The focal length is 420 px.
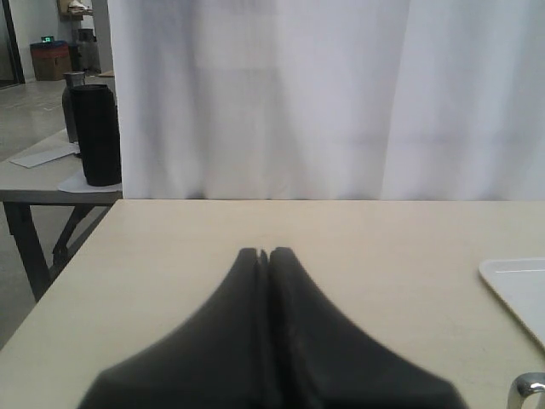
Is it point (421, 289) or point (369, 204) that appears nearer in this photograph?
point (421, 289)

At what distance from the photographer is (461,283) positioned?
19.87 inches

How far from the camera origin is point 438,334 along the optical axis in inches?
16.79

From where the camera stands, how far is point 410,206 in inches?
27.23

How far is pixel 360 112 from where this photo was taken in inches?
25.50

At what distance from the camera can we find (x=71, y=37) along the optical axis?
452.7cm

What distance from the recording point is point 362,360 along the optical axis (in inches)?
2.48

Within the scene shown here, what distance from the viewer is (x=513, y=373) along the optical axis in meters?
0.38

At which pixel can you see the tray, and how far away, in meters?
(519, 285), 0.501 meters

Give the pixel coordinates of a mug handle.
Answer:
(530, 388)

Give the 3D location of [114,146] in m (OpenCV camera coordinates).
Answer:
(-0.277, -0.069, 0.747)

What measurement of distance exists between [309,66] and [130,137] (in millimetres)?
293

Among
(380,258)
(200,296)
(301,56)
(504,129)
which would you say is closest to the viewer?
(200,296)

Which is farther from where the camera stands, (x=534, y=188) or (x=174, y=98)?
(x=534, y=188)

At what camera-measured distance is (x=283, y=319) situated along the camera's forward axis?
7.9cm

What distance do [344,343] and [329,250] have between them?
505 mm

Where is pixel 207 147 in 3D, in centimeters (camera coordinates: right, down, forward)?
(-10.1, -5.9, 66.2)

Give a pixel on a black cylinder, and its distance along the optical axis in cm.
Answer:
(98, 131), 72.4 cm

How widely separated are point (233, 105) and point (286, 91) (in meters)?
0.08

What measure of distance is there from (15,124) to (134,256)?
9.444 ft
